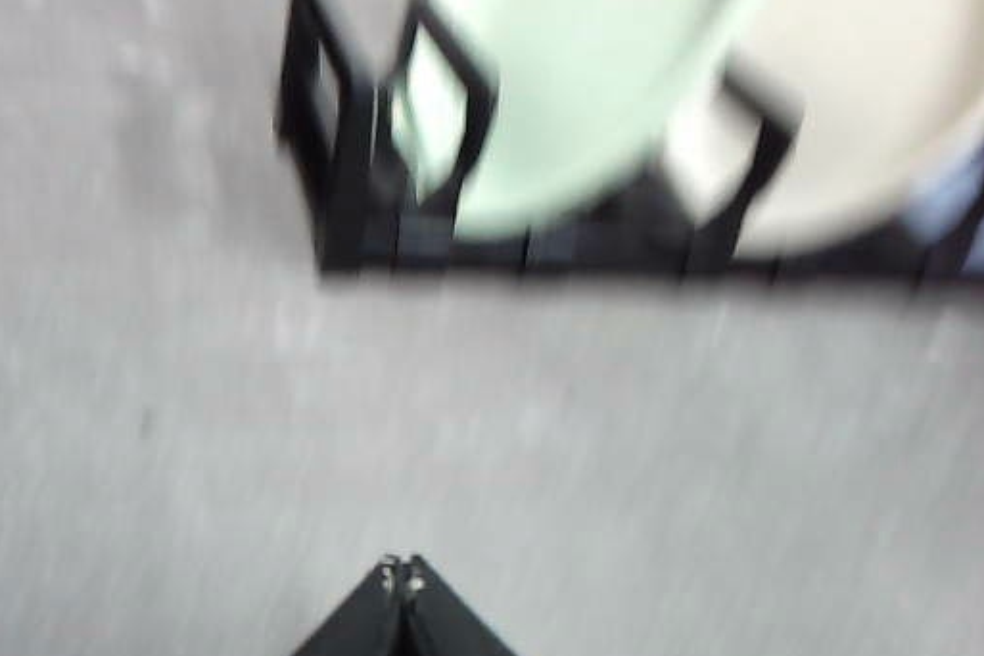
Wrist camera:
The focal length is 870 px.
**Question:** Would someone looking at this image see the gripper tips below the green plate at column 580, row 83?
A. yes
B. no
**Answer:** A

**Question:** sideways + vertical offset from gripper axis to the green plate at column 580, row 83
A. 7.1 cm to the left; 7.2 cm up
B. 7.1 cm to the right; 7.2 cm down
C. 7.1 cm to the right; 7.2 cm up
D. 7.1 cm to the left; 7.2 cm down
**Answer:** C

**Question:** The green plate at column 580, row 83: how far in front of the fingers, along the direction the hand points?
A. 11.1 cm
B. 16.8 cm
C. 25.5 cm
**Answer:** C

